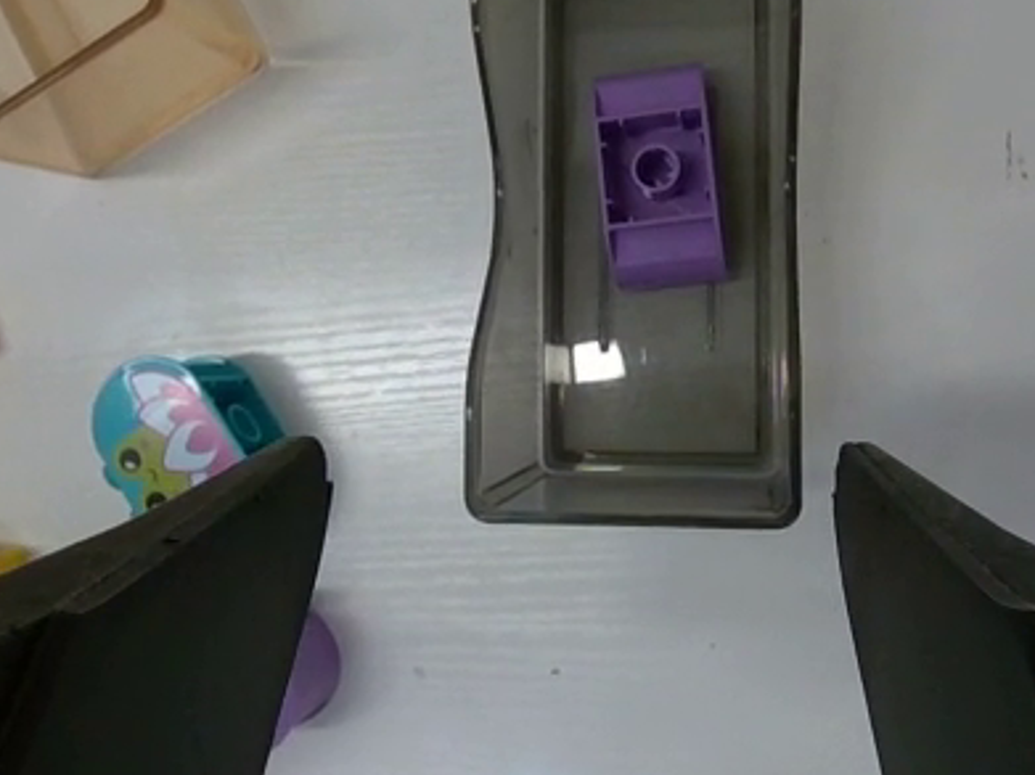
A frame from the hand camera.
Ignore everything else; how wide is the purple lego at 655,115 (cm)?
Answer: 3.2 cm
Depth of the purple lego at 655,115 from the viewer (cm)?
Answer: 28.5 cm
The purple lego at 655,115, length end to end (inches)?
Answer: 2.3 in
